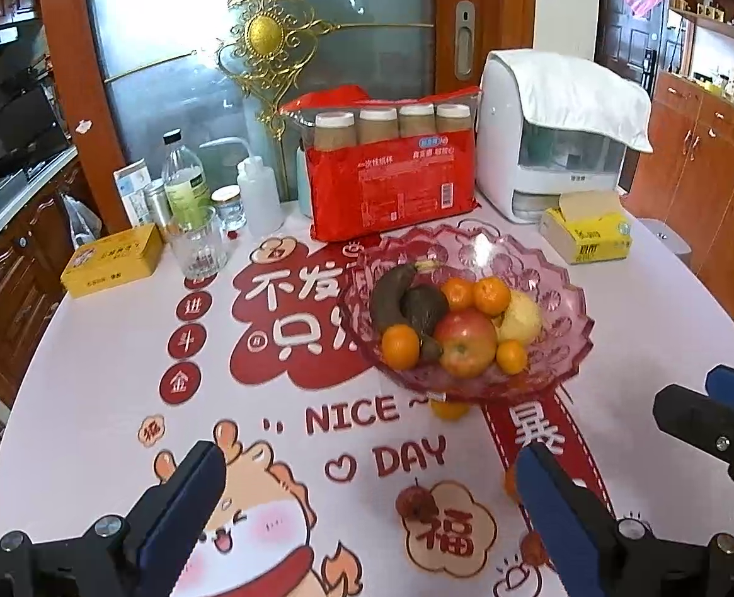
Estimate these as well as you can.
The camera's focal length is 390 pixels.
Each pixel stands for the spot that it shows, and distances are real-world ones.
1. Now find how far point (x=653, y=545) is from point (x=208, y=526). Roughly is fine. Don't use digits.
Thirty-four centimetres.
2. How far is point (x=373, y=201) from where the picture was taken? Roughly is fine. Don't use digits.
Fifty-six centimetres.
3. Point (x=271, y=301): more than 20 centimetres from the lens or not? True or false?
True.
4. Q: distance between point (x=214, y=362) and point (x=324, y=383)? Roughly is fine. Don't use digits.
Fourteen centimetres.
5. Range to point (x=324, y=383)? Roughly is fine. Don't use digits.
Forty centimetres.
6. Okay, point (x=208, y=526) versus point (x=305, y=201): which one's closer to the camera?
Point (x=208, y=526).
7. What is the depth value of point (x=653, y=545)? Roughly is fine. Don't use digits.
Five centimetres.
